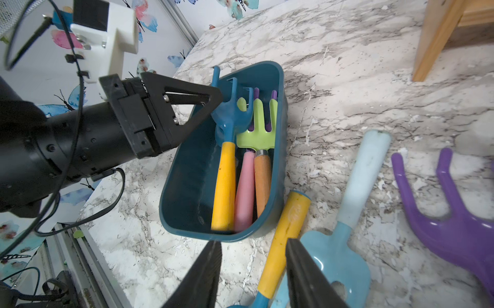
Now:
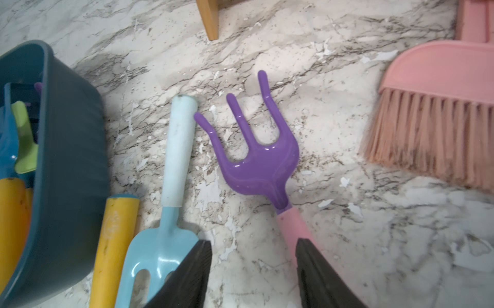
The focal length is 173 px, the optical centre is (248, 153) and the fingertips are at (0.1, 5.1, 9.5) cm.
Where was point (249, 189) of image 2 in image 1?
[445, 255]
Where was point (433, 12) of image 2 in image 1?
out of view
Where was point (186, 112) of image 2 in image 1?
[382, 148]
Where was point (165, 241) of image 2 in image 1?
[337, 254]
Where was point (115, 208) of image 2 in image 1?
[299, 202]
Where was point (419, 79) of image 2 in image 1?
out of view
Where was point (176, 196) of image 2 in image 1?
[356, 220]
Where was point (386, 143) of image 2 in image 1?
out of view
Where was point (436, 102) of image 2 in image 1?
out of view
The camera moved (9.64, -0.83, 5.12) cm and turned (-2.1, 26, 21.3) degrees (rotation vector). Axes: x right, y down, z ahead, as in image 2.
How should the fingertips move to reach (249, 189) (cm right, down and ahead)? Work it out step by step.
In image 1: (445, 255)
Lens distortion: small
Without the rotation = (445, 255) rotated by (2.1, -26, -21.3) degrees = (334, 176)
Parallax in x = 334 − 249 = 85 px
Pixels from centre = 334 − 248 = 86 px
Depth = (focal length × move right − pixels from centre × move ahead) / parallax = (173 × 9.64 − 86 × 5.12) / 85 = (1667.72 − 440.32) / 85 = 1227.4 / 85 = 14.4 cm
Right of the camera = (x − centre x) × depth / focal length = (249 − 248) × 14.4 / 173 = 0.1 cm
Down from the camera = (y − centre y) × depth / focal length = (189 − 153) × 14.4 / 173 = 3.0 cm
Offset = (right, down, depth) − fingertips = (0.1, 3.0, 14.4) − (0.1, 5.1, 9.5) = (0.0, -2.1, 4.9) cm
Between the fingers? no
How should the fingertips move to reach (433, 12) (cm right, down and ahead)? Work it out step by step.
In image 1: out of view, so can't triangulate
Estimated depth ≈ 16.5 cm
Right of the camera ≈ 17.7 cm
Down from the camera ≈ -12.6 cm
Offset = (right, down, depth) − fingertips = (17.7, -12.6, 16.5) − (0.1, 5.1, 9.5) = (17.6, -17.7, 7.0) cm
Between the fingers? no
